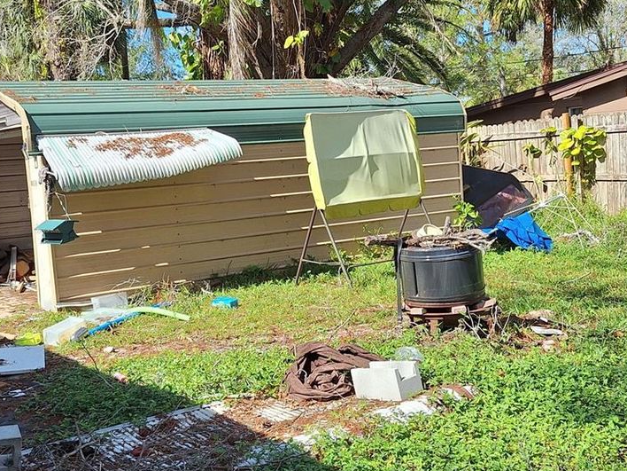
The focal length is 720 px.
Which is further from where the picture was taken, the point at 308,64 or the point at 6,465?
the point at 308,64

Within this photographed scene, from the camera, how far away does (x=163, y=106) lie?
374 inches

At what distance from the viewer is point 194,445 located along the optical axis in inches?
176

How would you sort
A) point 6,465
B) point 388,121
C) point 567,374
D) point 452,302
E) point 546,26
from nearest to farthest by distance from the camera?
point 6,465, point 567,374, point 452,302, point 388,121, point 546,26

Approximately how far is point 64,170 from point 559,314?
534cm

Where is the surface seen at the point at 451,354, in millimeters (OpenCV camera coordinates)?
(1098, 949, 5893)

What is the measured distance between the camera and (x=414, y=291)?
21.5 ft

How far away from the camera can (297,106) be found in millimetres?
10621

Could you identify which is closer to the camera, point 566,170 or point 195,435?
point 195,435

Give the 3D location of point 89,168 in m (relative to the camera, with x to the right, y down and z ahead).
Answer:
(-2.53, -0.75, 8.00)

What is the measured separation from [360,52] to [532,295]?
12.6 metres

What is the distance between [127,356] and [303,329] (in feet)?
5.65

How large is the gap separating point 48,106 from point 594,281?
6661 mm

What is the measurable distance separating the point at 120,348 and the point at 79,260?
215 centimetres

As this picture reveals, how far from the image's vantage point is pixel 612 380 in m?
5.20

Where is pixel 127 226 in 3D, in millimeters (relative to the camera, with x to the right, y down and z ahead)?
(-2338, -111, 8953)

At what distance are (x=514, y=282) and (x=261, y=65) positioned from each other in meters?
8.49

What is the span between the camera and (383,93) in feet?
38.6

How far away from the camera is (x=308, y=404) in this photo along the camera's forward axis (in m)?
5.14

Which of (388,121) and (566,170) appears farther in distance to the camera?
(566,170)

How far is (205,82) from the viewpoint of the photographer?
1101cm

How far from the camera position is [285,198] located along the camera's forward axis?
34.3 feet

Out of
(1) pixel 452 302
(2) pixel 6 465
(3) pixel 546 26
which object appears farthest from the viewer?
(3) pixel 546 26
